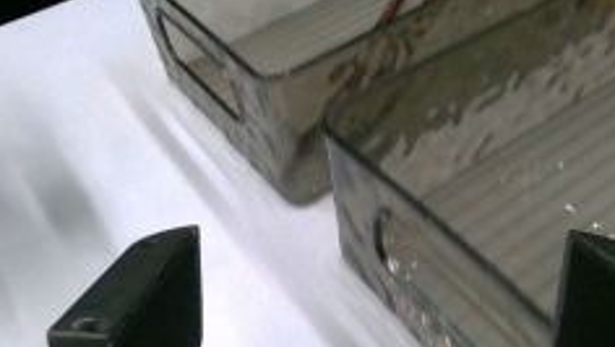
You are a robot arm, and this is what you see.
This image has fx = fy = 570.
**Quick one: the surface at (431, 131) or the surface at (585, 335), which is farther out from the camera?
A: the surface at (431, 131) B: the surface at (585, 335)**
A

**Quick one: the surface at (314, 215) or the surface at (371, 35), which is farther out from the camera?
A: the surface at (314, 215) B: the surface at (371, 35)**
A

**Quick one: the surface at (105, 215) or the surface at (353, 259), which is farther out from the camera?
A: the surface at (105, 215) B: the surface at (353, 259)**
A

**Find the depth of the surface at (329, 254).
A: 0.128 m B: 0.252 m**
B

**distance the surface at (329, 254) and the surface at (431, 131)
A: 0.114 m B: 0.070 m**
B

